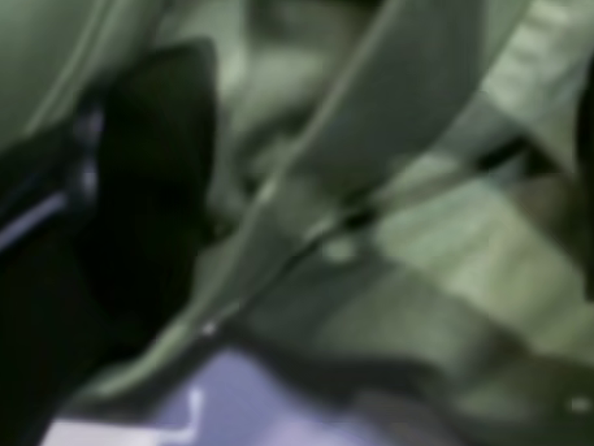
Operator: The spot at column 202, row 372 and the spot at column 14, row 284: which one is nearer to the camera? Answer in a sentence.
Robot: That would be the spot at column 14, row 284.
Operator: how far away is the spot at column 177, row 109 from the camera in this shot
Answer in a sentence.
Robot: I'd say 101mm.
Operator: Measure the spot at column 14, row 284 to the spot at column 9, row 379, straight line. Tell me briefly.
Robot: Somewhere around 10mm.
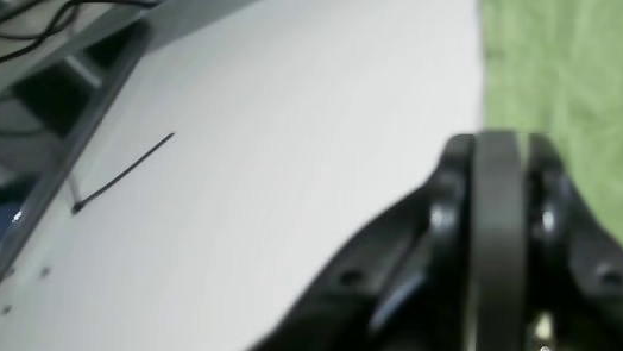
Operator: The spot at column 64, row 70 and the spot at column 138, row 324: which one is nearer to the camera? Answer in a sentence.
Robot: That would be the spot at column 138, row 324.
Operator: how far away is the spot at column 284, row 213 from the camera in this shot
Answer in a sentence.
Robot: I'd say 402mm.
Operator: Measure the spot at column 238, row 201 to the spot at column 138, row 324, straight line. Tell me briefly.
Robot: Somewhere around 94mm.
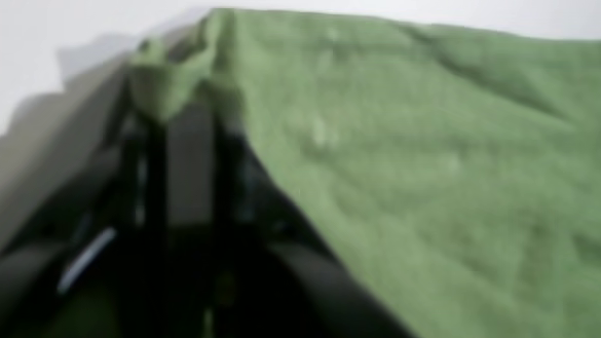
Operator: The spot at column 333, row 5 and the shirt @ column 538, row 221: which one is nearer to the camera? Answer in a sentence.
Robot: That would be the spot at column 333, row 5.
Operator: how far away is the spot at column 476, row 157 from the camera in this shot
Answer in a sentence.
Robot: I'd say 167mm.
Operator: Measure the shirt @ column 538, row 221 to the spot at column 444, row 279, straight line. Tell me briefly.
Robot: Somewhere around 38mm.
